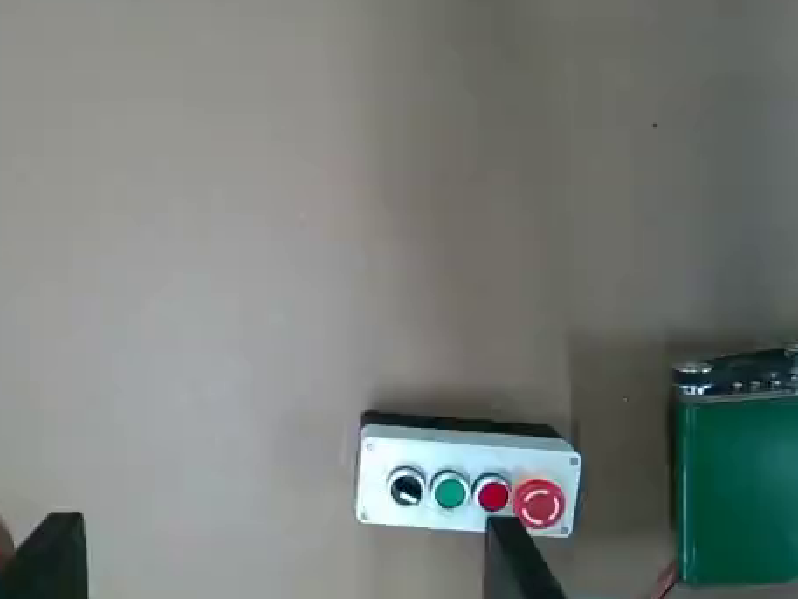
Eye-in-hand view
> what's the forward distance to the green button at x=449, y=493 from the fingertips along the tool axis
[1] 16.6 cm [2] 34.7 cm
[2]
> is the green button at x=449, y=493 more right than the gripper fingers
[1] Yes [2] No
[1]
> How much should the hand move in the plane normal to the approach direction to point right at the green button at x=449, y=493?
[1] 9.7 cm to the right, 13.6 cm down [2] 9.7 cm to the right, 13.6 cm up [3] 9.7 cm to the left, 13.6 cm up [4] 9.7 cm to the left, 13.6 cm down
[1]
